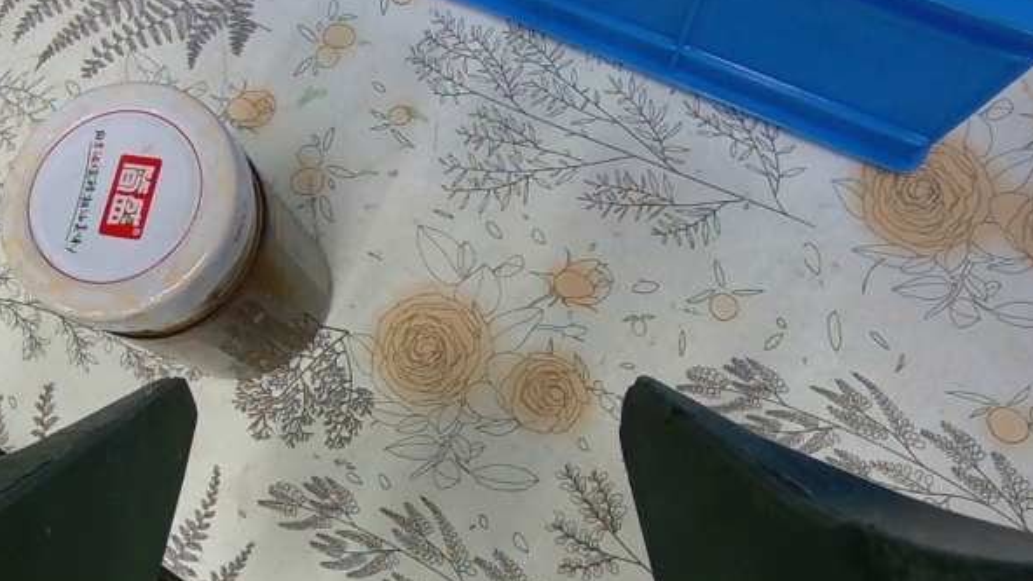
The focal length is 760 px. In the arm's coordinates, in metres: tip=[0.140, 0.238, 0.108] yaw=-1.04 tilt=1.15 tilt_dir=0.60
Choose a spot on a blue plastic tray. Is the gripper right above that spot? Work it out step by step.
Blue plastic tray: at (843, 2)
Where the gripper would land: (451, 442)
Gap right in the image ≈ 0.112 m
Gap up in the image ≈ 0.108 m
Image right, in the arm's axes = (cos(yaw), sin(yaw)) = (cos(-1.04), sin(-1.04)) = (0.506, -0.862)
Image up, in the arm's axes = (-sin(yaw), cos(yaw)) = (0.862, 0.506)
Move = gap right * image right + gap up * image up = 0.112 * (0.506, -0.862) + 0.108 * (0.862, 0.506) = (0.150, -0.042) m
Target = tip + move = (0.140, 0.238) + (0.150, -0.042) = (0.290, 0.196) m
Length of the move = sqrt(0.150^2 + (-0.042)^2) = 0.156 m
Lined up (within 0.02 m)? 0.156 >= 0.02, so no
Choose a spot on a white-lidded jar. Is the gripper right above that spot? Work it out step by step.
White-lidded jar: at (156, 246)
Where the gripper would land: (451, 442)
Gap right in the image ≈ -0.059 m
Gap up in the image ≈ 0.037 m
Image right, in the arm's axes = (cos(yaw), sin(yaw)) = (cos(-1.04), sin(-1.04)) = (0.506, -0.862)
Image up, in the arm's axes = (-sin(yaw), cos(yaw)) = (0.862, 0.506)
Move = gap right * image right + gap up * image up = -0.059 * (0.506, -0.862) + 0.037 * (0.862, 0.506) = (0.002, 0.070) m
Target = tip + move = (0.140, 0.238) + (0.002, 0.070) = (0.142, 0.308) m
Length of the move = sqrt(0.002^2 + 0.070^2) = 0.070 m
Lined up (within 0.02 m)? 0.070 >= 0.02, so no
